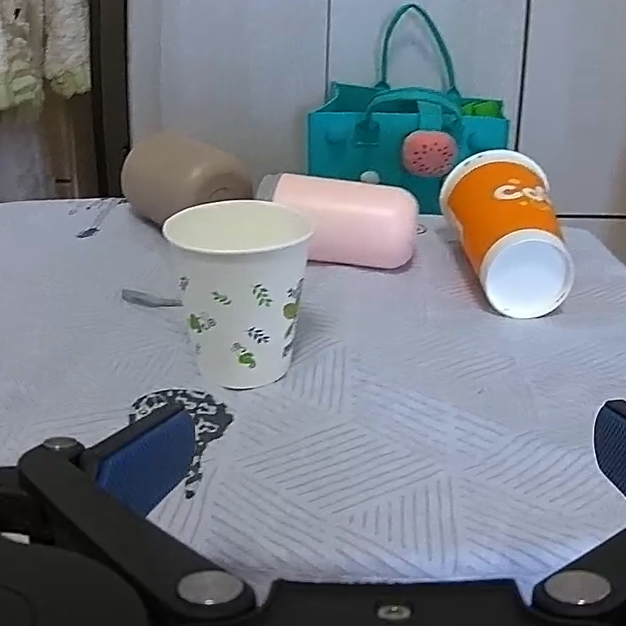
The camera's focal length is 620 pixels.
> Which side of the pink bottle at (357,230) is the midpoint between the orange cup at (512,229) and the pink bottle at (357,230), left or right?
Right
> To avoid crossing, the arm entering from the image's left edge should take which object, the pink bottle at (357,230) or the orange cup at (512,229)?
The pink bottle
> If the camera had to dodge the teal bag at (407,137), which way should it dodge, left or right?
Left
